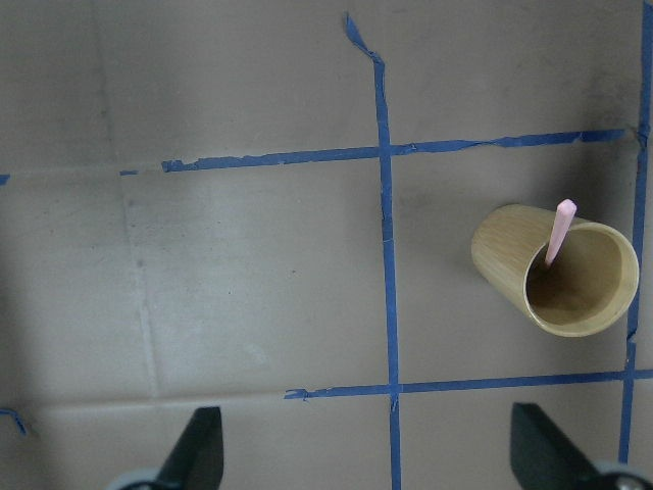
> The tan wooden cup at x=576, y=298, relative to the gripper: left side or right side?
Right, judging by the image.
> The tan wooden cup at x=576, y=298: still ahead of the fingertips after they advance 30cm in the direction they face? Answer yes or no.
No
